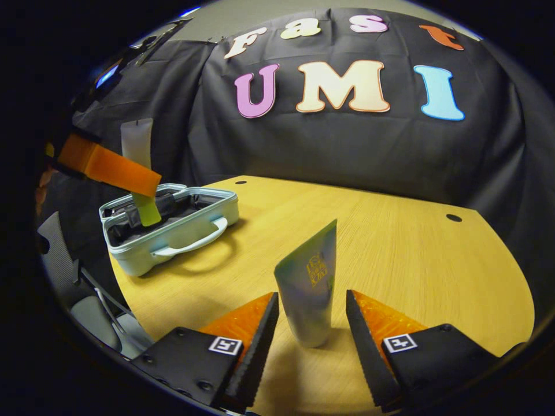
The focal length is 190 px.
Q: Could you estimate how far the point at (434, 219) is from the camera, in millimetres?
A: 400 mm
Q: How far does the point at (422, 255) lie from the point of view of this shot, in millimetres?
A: 273 mm
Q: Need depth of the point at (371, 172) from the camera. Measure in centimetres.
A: 62.7 cm
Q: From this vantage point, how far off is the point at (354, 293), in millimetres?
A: 120 mm
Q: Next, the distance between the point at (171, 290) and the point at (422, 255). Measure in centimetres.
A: 48.0 cm
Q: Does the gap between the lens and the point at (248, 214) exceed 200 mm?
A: yes
